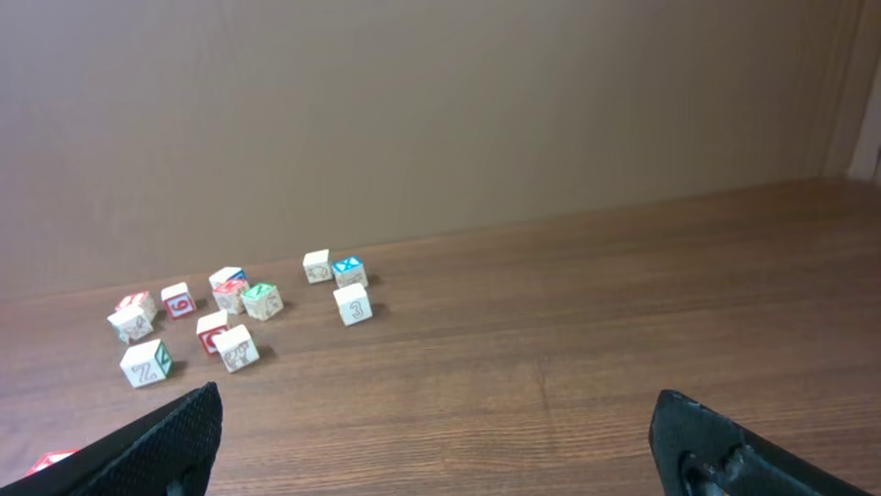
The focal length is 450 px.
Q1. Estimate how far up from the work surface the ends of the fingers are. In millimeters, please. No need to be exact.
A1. roughly 189mm

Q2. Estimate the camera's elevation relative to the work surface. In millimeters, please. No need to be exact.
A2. roughly 260mm

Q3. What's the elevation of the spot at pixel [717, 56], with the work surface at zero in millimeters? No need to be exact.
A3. roughly 181mm

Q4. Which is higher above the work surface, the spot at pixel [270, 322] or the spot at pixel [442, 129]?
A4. the spot at pixel [442, 129]

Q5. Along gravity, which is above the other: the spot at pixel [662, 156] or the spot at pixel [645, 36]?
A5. the spot at pixel [645, 36]

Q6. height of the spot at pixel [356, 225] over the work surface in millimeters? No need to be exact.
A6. roughly 32mm

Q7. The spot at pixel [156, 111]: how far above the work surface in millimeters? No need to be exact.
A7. roughly 229mm

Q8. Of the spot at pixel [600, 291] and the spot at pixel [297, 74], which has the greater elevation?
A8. the spot at pixel [297, 74]

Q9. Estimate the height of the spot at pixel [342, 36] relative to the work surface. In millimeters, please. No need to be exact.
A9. roughly 276mm

